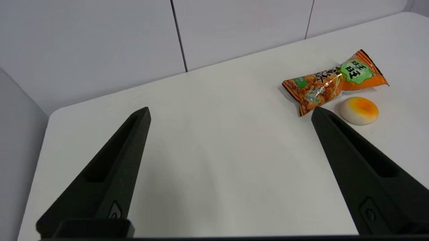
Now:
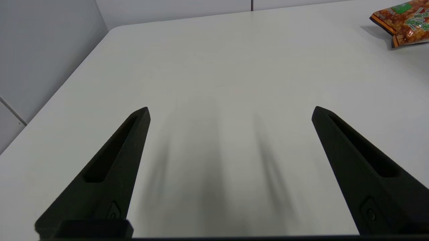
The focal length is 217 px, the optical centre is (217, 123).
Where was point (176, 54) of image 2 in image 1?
hidden
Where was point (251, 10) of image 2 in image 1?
[186, 71]
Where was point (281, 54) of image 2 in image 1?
[222, 133]
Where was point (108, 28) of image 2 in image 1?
[48, 114]
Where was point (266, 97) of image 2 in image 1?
[219, 190]
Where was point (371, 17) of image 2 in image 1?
[283, 84]
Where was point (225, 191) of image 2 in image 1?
out of view
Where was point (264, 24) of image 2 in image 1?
[201, 91]
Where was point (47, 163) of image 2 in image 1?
out of view
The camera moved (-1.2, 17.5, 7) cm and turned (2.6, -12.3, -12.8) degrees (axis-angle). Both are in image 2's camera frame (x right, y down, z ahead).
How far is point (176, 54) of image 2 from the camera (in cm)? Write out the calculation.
Same point in image 1: hidden, so can't triangulate
Depth by eye ~ 41.5 cm
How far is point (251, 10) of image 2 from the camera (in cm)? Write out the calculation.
Same point in image 1: (186, 71)
Lens distortion: small
Corrected for the turn = (186, 71) rotated by (-2.6, 12.3, 12.8) degrees = (244, 81)
Parallax in y = 81 - 10 = 71 px
Pixels from centre = 81 - 123 = -42 px
Depth = (focal length * move down - pixels from centre * move ahead) / parallax = (217 * 17.5 - (-42) * 7) / 71 = (3797.5 - (-294)) / 71 = 4091.5 / 71 = 57.6 cm
